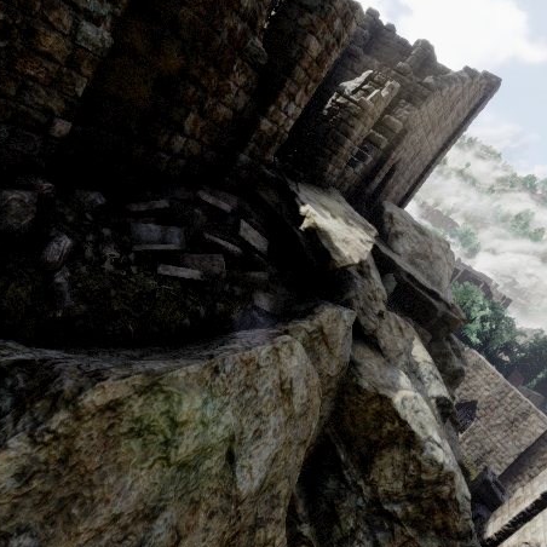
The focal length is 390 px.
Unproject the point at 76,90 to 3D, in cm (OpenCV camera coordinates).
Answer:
(-269, -254, 544)

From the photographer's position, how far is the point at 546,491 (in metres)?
11.3

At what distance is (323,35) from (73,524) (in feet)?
30.7

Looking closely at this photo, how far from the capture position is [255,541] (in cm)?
600

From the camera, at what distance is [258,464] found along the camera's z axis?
5605mm

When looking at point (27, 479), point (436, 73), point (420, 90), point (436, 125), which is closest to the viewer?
point (27, 479)

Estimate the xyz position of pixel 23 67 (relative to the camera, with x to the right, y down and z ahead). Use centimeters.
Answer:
(-301, -251, 482)

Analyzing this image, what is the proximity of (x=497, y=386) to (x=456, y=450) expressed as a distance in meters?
20.0

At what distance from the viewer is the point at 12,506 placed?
3.41 metres

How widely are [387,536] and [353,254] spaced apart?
20.4ft

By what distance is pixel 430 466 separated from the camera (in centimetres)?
851

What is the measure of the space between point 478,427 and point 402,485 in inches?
1020

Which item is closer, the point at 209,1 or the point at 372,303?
the point at 209,1

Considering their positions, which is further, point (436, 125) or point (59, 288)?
point (436, 125)

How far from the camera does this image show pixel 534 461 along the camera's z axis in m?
26.0

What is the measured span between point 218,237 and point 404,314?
11.1 metres

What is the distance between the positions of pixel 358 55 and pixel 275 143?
37.5 ft

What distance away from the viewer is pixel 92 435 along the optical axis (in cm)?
380

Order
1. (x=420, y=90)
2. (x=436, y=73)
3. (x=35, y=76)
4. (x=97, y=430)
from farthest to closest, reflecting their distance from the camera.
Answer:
(x=436, y=73)
(x=420, y=90)
(x=35, y=76)
(x=97, y=430)

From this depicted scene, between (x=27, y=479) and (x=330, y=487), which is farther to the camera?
(x=330, y=487)

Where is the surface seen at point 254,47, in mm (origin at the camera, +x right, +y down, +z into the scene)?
(-345, -4496, 7599)

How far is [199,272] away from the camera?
22.8 feet

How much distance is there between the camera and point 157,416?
13.9 feet
